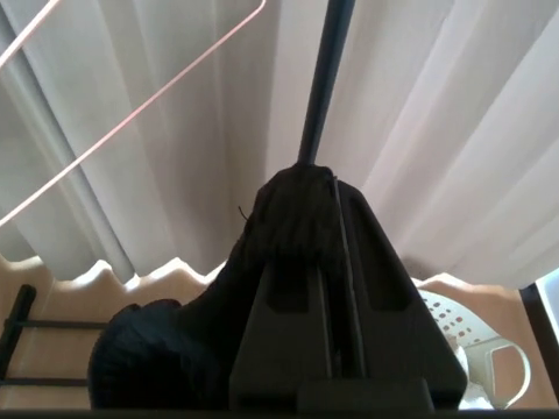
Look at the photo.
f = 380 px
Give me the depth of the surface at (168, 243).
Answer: 118.0 cm.
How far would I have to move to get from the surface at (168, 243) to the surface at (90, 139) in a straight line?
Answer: 49.1 cm.
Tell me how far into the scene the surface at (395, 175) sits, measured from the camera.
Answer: 85.6 cm.
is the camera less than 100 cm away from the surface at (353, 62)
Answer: Yes.
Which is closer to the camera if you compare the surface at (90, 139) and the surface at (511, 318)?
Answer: The surface at (90, 139).
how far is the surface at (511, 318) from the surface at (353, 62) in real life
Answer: 122.3 cm.
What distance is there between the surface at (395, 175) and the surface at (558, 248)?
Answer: 67.7 cm.
